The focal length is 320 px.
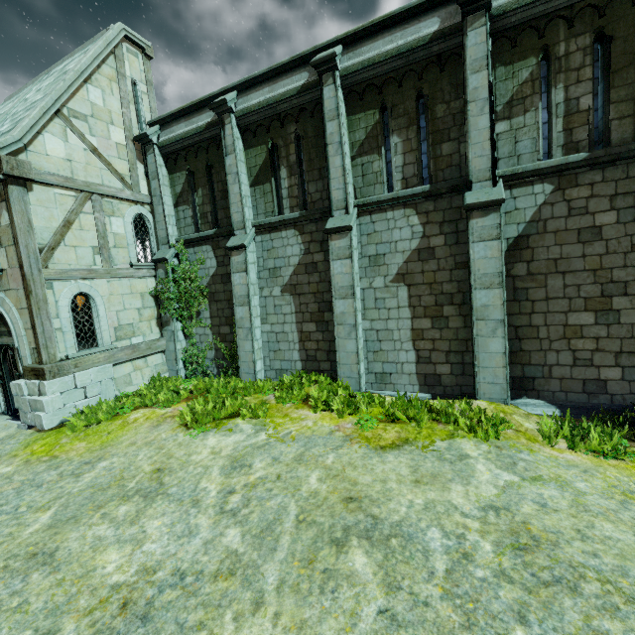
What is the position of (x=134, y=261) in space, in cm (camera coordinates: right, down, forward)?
(-682, -209, 1182)

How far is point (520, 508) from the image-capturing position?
4.20 meters

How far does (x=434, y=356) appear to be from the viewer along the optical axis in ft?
28.8

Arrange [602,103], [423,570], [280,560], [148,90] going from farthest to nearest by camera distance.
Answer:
1. [148,90]
2. [602,103]
3. [280,560]
4. [423,570]

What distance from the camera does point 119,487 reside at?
6.16 m

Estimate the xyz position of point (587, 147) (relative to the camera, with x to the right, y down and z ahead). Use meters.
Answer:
(6.10, -3.84, 7.16)

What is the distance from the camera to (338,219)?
9250 millimetres

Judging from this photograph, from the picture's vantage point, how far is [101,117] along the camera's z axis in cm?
1100

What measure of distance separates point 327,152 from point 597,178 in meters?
6.55

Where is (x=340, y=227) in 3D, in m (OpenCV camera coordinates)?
(0.66, -2.54, 8.99)

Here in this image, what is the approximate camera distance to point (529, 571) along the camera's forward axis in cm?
332

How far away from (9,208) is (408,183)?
1098 cm

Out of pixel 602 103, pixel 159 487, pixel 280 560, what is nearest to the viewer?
pixel 280 560

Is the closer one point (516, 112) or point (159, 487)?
point (159, 487)

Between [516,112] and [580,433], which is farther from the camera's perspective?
[516,112]

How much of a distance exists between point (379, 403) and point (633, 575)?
15.8 feet

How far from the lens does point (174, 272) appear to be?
12383 mm

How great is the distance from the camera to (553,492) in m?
4.48

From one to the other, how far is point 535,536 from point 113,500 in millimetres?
6646

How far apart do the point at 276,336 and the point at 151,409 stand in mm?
4341

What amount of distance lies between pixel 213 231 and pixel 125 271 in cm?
346

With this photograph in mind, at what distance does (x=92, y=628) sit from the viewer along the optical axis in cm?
355

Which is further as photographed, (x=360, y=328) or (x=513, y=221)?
(x=360, y=328)
